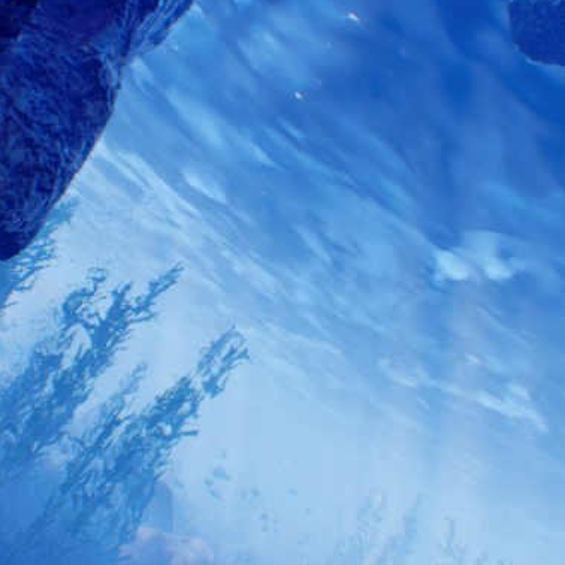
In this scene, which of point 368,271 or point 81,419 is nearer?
point 368,271

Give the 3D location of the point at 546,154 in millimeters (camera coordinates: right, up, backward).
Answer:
(5311, 2624, -10066)

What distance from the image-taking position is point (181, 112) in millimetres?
15490

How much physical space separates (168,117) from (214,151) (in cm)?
197

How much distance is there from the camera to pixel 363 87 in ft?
35.7

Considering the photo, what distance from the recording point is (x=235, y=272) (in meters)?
25.8

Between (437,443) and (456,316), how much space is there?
728 inches

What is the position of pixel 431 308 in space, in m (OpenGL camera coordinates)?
(5.34, -0.91, -17.93)

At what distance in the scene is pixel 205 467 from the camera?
196ft

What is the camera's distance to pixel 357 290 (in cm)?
1982

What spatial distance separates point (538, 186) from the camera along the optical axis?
10.8 meters

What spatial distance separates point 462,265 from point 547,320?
3.00 metres

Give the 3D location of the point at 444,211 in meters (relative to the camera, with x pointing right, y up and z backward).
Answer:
(4.27, 1.93, -13.07)

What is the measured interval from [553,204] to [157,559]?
50.0ft

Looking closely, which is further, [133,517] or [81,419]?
[81,419]

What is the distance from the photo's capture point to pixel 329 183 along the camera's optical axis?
14.6 m

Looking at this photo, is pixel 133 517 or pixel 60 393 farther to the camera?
pixel 133 517

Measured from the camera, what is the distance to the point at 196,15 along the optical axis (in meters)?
11.6

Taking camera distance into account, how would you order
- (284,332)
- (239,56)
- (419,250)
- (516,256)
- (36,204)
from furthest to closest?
(284,332), (419,250), (516,256), (239,56), (36,204)

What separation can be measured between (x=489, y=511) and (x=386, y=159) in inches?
1569

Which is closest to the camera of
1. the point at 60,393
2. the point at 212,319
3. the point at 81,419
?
the point at 60,393

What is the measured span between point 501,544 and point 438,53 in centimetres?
5720

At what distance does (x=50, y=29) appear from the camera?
3.81 metres
